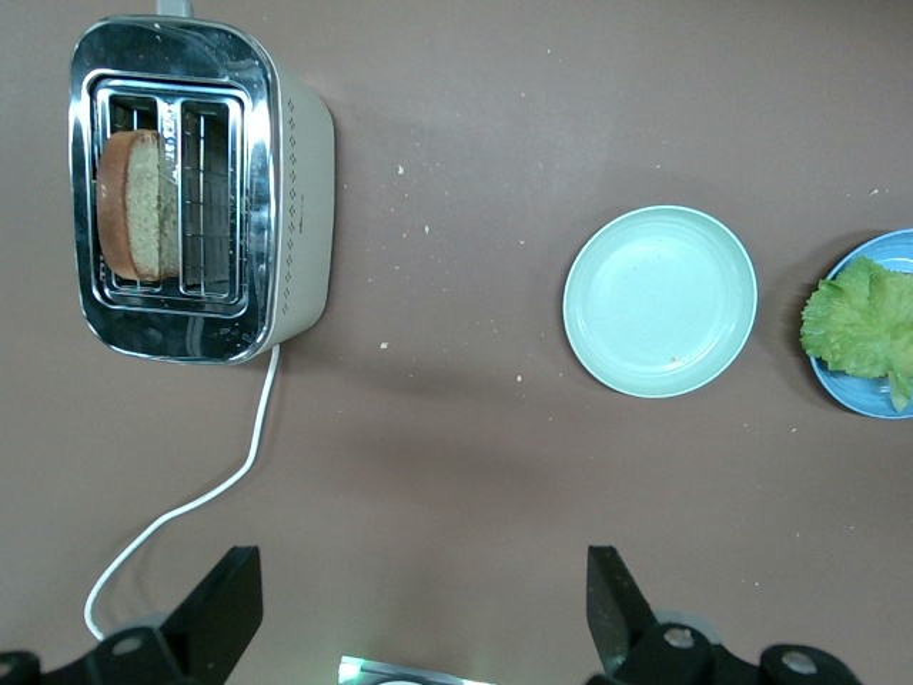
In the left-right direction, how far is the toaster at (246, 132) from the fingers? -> Left by 14.4 cm
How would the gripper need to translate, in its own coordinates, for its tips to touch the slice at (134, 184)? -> Left by 20.8 cm / up by 15.3 cm / forward by 21.6 cm
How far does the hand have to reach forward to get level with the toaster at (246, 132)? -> 24.6 cm
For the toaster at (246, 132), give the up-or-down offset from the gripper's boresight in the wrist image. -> Up by 19.6 cm
